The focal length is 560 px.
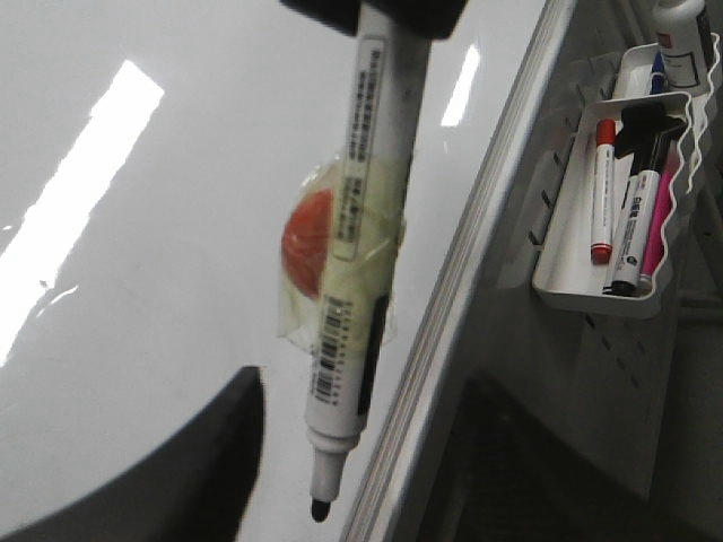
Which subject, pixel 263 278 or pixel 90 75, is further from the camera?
pixel 90 75

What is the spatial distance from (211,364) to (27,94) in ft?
0.550

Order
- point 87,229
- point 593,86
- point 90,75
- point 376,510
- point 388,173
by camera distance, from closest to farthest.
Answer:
point 388,173, point 376,510, point 87,229, point 90,75, point 593,86

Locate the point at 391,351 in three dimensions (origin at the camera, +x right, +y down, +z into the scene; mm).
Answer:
(14, 49, 262)

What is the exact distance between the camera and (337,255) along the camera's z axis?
0.115 metres

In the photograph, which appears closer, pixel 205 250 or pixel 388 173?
pixel 388 173

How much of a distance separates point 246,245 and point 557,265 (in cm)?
26.0

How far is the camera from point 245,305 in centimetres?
25.9

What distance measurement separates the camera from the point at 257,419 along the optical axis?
0.098m

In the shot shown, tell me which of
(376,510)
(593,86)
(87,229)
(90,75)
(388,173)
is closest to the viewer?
(388,173)

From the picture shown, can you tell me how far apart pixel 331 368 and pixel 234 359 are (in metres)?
0.138

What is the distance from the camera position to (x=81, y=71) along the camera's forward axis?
292 mm

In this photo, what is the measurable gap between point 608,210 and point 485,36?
6.94 inches

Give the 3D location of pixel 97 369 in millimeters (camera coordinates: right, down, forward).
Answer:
(-112, 51, 238)

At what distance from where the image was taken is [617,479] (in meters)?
0.076

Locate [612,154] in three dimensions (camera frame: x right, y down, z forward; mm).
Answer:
(208, -79, 466)

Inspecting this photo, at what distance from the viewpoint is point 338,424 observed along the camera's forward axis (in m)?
0.126

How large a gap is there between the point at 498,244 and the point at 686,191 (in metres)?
0.212

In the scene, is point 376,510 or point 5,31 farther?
point 5,31

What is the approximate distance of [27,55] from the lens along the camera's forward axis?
11.43 inches

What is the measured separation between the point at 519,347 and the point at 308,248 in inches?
12.42

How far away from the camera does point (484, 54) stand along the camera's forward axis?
0.342 meters

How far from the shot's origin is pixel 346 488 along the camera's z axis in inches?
9.32
